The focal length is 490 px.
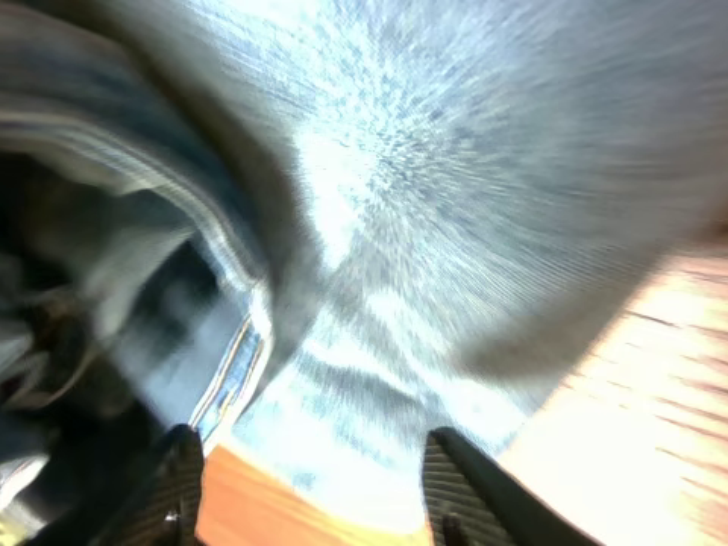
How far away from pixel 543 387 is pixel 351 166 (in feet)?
0.22

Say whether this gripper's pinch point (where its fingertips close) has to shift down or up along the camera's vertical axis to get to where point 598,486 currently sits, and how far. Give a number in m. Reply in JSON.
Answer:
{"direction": "down", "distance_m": 0.019}

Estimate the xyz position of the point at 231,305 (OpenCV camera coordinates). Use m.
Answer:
(-0.037, 0.009, 0.134)

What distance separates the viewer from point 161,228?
119mm

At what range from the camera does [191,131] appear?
117mm

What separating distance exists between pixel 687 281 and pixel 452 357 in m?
0.06

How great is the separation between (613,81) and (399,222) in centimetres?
4.8

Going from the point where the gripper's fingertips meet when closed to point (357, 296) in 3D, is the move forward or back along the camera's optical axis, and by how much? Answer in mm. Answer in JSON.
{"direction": "forward", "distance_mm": 35}

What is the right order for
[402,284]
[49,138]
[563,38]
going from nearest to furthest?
1. [563,38]
2. [49,138]
3. [402,284]

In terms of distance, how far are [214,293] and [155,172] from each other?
3.9 centimetres

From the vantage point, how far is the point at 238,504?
12.03 inches

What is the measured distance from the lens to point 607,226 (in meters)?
0.09

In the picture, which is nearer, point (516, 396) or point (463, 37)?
point (463, 37)

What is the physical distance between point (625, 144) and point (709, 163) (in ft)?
0.04

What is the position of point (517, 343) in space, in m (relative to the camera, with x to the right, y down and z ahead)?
(0.035, 0.016, 0.116)

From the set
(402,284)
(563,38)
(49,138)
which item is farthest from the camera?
(402,284)

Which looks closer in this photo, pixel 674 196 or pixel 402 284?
pixel 674 196

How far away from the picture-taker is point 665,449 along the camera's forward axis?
113mm

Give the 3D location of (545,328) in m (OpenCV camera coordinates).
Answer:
(0.038, 0.012, 0.110)

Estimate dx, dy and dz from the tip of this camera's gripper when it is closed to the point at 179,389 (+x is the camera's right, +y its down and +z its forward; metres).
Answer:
(-0.045, 0.000, 0.048)

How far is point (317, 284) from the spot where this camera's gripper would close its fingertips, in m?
0.05

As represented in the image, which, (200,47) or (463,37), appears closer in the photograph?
(463,37)

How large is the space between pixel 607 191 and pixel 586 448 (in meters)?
0.07

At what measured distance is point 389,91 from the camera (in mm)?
95

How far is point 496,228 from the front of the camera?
0.333ft

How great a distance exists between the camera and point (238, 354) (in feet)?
0.46

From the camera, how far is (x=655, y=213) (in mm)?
86
